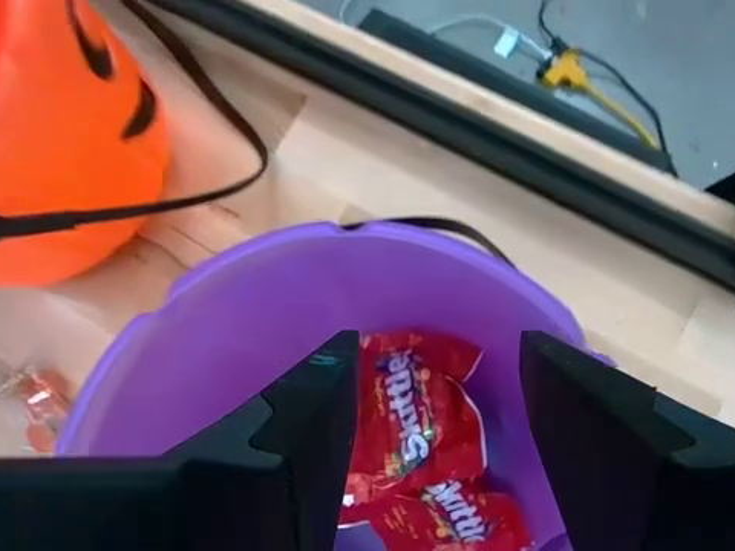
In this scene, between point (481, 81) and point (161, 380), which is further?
point (481, 81)

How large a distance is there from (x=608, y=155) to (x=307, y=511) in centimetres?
25.7

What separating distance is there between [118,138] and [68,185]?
0.111 feet

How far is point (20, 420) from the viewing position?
11.53 inches

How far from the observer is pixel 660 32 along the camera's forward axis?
1115 mm

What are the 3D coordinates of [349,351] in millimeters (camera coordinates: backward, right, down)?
(-94, -3, 14)

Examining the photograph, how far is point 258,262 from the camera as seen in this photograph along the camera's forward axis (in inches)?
5.88

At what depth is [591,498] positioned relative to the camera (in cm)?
7.5

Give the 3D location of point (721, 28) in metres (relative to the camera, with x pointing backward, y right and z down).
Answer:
(-1.098, 0.836, -0.584)

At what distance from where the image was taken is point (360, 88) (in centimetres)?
27.8

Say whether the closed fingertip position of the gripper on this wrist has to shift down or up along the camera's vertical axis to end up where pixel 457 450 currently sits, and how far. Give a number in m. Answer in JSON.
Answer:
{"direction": "down", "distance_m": 0.057}

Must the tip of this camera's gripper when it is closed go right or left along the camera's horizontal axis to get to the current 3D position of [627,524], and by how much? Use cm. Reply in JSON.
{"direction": "right", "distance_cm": 1.7}

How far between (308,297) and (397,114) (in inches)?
5.54

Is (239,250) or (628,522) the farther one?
(239,250)

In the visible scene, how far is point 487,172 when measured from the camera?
0.27 metres

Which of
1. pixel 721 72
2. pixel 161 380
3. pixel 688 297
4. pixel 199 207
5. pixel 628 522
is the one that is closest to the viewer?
pixel 628 522

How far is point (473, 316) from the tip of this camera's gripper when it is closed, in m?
0.07

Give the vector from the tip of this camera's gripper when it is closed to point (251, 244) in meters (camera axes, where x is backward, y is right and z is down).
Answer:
(-0.037, -0.052, -0.027)

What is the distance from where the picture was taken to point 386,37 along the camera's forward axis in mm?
674

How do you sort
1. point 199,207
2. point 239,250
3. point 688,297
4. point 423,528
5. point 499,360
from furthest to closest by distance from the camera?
point 199,207, point 688,297, point 423,528, point 499,360, point 239,250

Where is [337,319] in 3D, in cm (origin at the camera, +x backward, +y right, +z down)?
(-21.4, -1.2, 1.8)

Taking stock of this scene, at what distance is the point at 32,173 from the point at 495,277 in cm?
17.3

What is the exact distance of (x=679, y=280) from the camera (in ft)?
0.82

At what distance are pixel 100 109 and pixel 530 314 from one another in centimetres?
19.3

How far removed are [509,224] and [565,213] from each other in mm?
31

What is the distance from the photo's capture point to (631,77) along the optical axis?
1.11 meters

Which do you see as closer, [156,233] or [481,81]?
[156,233]
